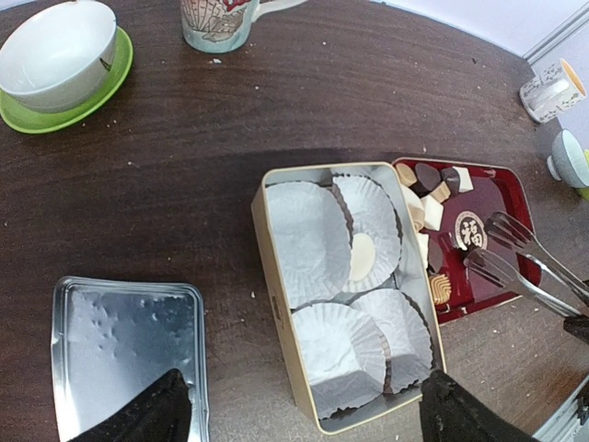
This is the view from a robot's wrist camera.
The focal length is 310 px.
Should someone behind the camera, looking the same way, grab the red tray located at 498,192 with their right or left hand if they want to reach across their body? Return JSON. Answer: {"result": "left"}
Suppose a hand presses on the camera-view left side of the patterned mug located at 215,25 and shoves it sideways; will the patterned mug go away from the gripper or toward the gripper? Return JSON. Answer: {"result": "toward the gripper"}
